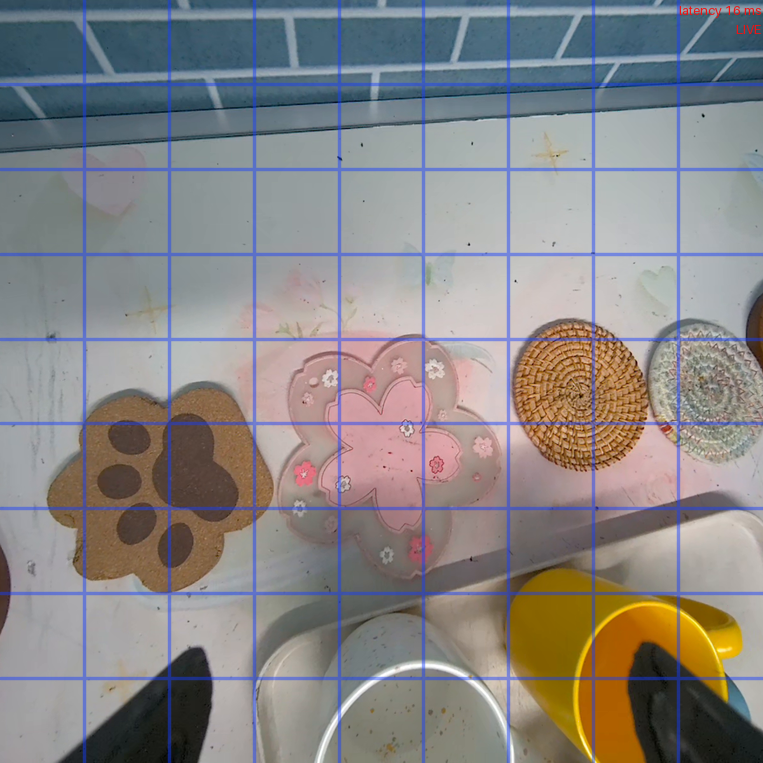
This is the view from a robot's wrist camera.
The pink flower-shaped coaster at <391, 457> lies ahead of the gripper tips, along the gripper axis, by 18.8 cm.
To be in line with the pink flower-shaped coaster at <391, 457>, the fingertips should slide 2.1 cm to the left.
